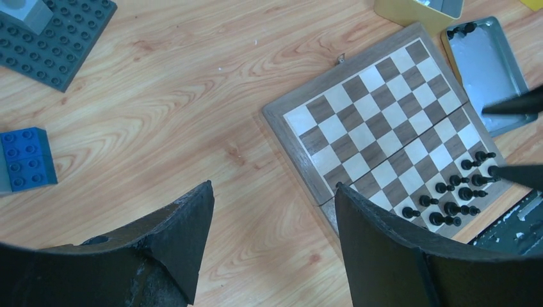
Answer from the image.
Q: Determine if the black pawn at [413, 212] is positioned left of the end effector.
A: no
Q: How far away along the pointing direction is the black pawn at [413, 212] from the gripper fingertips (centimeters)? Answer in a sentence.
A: Moving straight along its axis, the tool tip reaches the level of the black pawn at [413, 212] after 8.7 centimeters.
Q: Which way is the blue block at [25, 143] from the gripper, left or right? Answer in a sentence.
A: The blue block at [25, 143] lies to the gripper's left.
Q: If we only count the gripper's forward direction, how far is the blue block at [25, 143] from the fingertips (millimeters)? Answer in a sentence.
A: Only counting the approach direction, the blue block at [25, 143] is forward of the fingertip plane by 112 millimeters.
